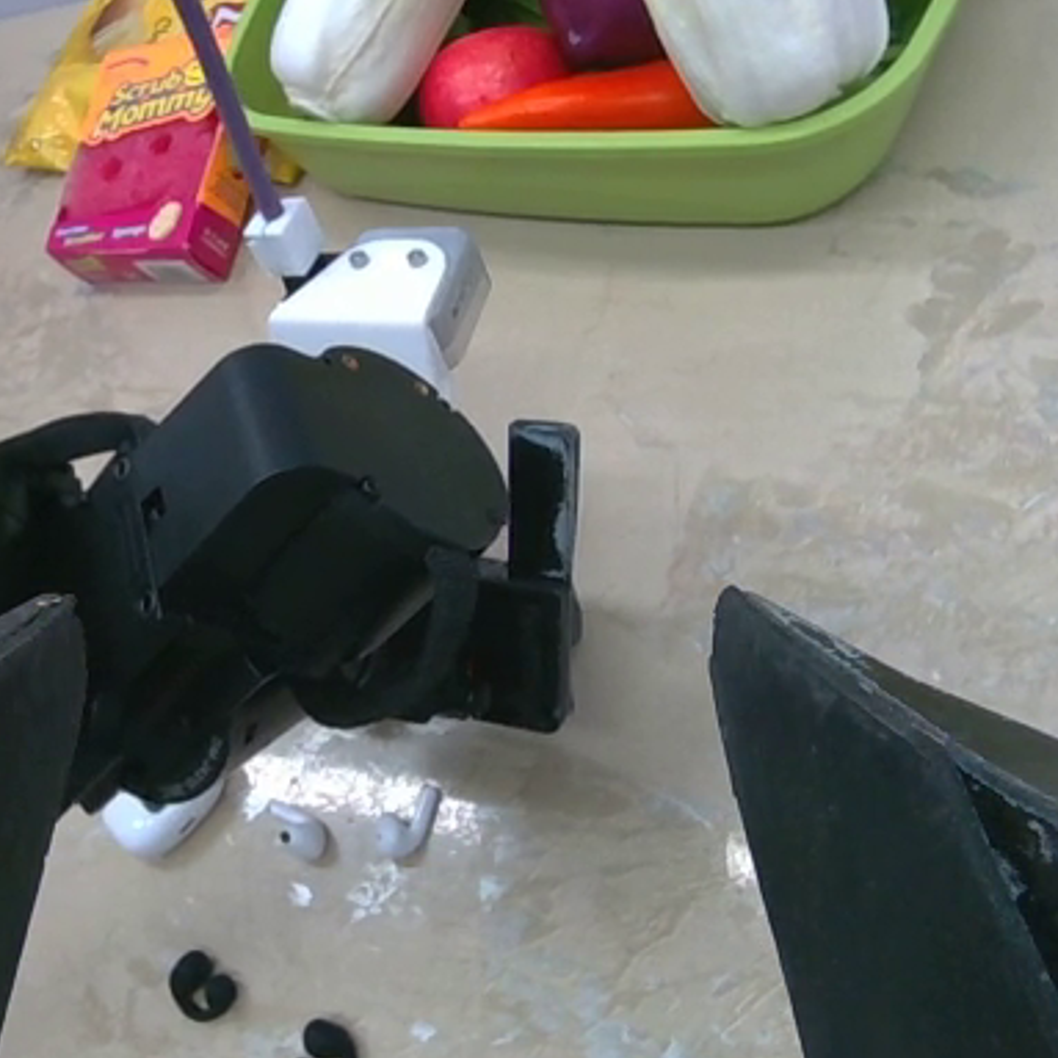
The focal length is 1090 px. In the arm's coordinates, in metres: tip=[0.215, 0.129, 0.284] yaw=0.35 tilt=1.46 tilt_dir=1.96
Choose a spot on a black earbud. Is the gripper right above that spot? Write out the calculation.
Black earbud: at (194, 973)
Going straight down, the gripper lands at: (713, 950)
Error right in the picture: about -0.194 m
Error up in the picture: about 0.003 m
Picture right, in the arm's axes = (cos(yaw), sin(yaw)) = (cos(0.35), sin(0.35)) = (0.939, 0.343)
Picture up, in the arm's axes = (-sin(yaw), cos(yaw)) = (-0.343, 0.939)
Move = error right * picture right + error up * picture up = -0.194 * (0.939, 0.343) + 0.003 * (-0.343, 0.939) = (-0.183, -0.064) m
Goal = tip + move = (0.215, 0.129) + (-0.183, -0.064) = (0.032, 0.065) m
Length of the move = sqrt((-0.183)^2 + (-0.064)^2) = 0.194 m
Lined up (within 0.02 m)? 0.194 >= 0.02, so no
